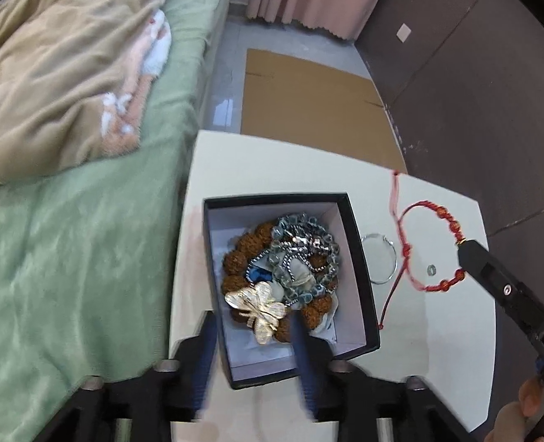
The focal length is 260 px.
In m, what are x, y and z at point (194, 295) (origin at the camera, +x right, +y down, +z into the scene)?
(-0.059, 0.057, 0.182)

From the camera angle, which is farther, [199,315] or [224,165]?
[224,165]

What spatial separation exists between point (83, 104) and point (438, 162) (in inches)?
39.64

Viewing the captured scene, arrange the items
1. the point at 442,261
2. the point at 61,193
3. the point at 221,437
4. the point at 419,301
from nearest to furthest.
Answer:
the point at 221,437, the point at 61,193, the point at 419,301, the point at 442,261

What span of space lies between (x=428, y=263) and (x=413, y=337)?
0.089 m

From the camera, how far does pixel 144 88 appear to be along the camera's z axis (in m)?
0.244

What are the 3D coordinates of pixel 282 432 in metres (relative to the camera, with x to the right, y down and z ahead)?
(0.013, 0.171, 0.156)

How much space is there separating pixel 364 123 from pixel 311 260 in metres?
0.997

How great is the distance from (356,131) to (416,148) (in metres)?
0.262

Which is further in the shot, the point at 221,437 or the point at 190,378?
the point at 221,437

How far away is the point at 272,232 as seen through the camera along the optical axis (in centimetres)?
18.3

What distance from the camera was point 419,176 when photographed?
88.8cm

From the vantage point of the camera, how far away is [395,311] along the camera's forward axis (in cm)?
22.4

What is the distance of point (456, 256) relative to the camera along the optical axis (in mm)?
275

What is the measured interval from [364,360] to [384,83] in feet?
4.365

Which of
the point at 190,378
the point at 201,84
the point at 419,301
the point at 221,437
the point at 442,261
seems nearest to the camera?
the point at 190,378

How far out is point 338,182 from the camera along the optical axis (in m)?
0.260

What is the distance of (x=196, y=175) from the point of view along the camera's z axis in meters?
0.221

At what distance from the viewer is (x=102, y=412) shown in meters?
0.044

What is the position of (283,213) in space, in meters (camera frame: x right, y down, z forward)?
(0.008, -0.006, 0.188)

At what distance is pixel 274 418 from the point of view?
159 millimetres

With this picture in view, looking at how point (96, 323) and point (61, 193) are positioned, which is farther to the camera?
point (61, 193)

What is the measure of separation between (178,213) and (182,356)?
166mm
